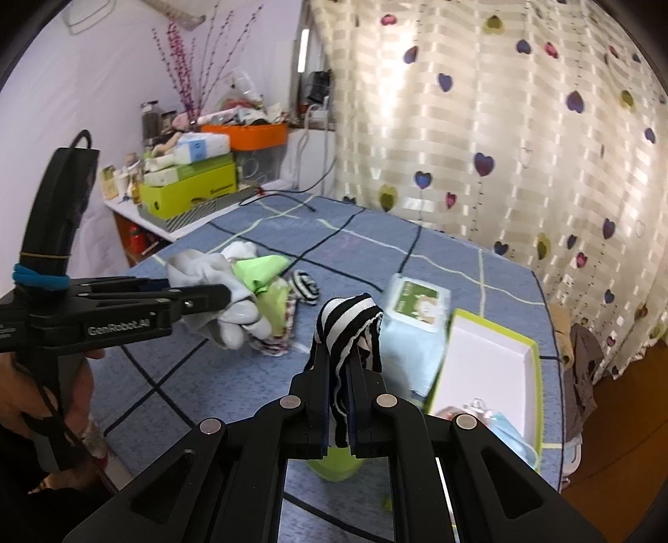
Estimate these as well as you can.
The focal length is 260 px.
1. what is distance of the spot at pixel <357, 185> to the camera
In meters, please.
0.687 m
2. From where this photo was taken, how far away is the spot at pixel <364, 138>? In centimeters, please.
61.8 cm
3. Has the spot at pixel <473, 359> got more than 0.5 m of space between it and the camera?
no
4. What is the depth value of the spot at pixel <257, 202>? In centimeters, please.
65.7 cm
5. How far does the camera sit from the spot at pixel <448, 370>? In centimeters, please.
29.5 cm
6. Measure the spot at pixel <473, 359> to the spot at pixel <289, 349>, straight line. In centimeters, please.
25.1 cm
